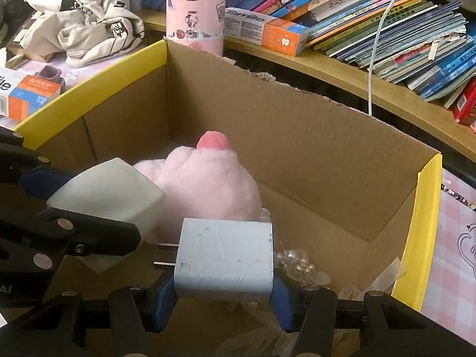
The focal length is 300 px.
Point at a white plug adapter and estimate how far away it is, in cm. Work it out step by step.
Location: (225, 260)
Edge pixels: (176, 258), (273, 262)
Apparent size = √((273 - 176)² + (262 - 258)²) = 97 px
Actual size ≈ 4.6 cm
Distance = focal length · actual size / apparent size = 300 · 4.6 / 97 = 14.2 cm
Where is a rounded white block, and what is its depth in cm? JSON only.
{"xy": [109, 191], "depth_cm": 14.5}
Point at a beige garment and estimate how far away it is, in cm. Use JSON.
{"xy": [81, 13], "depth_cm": 40.4}
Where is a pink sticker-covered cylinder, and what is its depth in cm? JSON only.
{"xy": [196, 5], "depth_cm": 31.1}
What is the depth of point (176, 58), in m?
0.227
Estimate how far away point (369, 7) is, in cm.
31.5
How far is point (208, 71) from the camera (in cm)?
21.9
